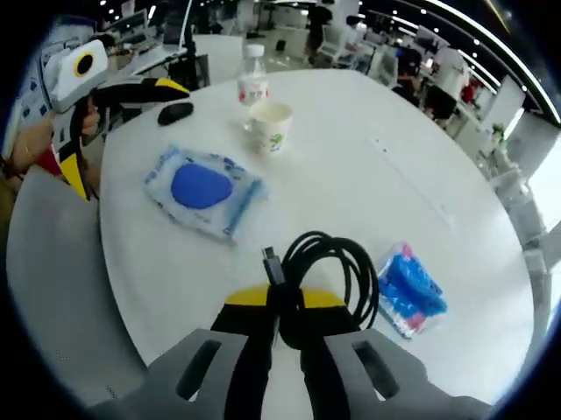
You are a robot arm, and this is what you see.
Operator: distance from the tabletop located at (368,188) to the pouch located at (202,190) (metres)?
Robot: Somewhere around 0.274 metres.
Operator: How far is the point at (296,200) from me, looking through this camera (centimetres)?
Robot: I'd say 27.5 centimetres.
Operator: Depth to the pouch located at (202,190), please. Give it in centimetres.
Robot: 25.3 centimetres or so.
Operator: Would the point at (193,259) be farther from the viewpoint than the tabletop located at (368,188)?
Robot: No
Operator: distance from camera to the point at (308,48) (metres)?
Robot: Its depth is about 2.503 metres.
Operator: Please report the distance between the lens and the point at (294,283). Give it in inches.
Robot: Estimated at 4.5 inches.
